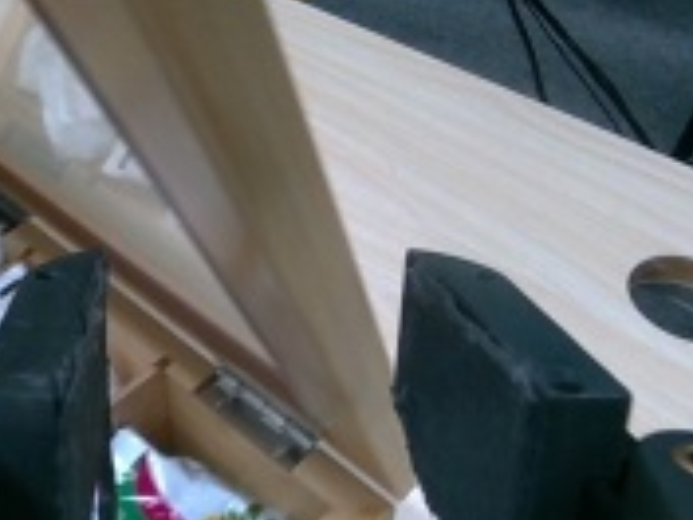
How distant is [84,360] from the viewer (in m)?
0.076

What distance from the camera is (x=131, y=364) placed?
26.8cm

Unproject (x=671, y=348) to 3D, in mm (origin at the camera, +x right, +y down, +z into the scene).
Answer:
(130, 36, 382)

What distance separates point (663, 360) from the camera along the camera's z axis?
0.378 meters

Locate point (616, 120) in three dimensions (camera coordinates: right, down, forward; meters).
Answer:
(0.441, -0.236, 1.554)

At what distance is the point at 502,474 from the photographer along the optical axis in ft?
0.252

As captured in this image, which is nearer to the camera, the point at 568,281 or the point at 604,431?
the point at 604,431

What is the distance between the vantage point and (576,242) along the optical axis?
1.385 feet

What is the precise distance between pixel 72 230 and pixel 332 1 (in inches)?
62.05

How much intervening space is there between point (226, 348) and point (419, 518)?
11.0cm

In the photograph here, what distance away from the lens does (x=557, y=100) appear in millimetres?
1584

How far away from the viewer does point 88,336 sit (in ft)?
0.260

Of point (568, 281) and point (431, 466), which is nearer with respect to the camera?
point (431, 466)

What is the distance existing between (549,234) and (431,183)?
0.061 m

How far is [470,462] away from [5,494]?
42 mm

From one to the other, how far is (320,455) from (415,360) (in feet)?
0.520

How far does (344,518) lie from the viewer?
23.2 centimetres

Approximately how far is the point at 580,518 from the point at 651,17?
187.6 centimetres

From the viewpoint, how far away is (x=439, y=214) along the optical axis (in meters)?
0.427

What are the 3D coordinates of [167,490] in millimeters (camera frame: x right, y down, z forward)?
(-52, 67, 244)
